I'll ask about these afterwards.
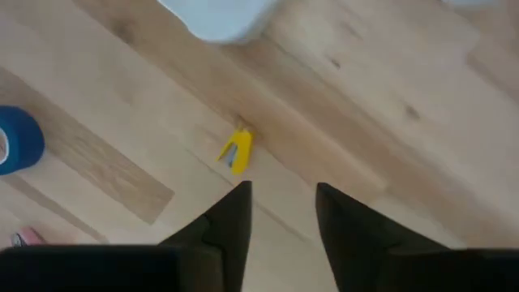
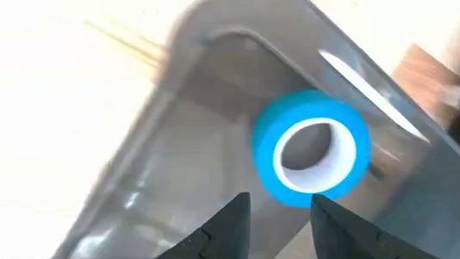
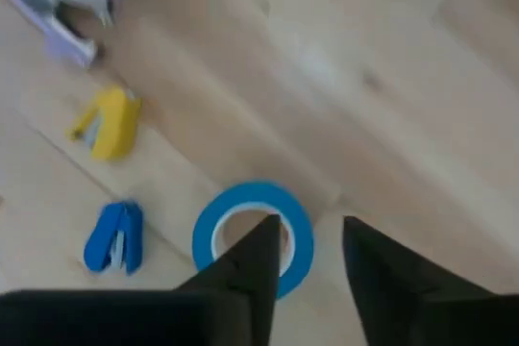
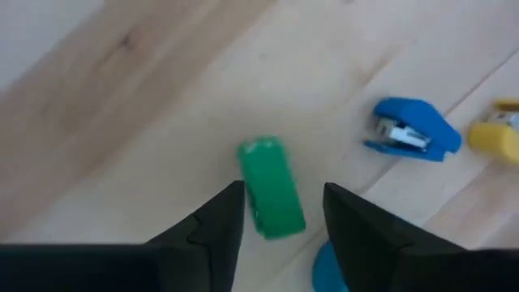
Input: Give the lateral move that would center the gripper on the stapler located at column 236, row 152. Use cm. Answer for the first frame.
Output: Left 3.1 cm
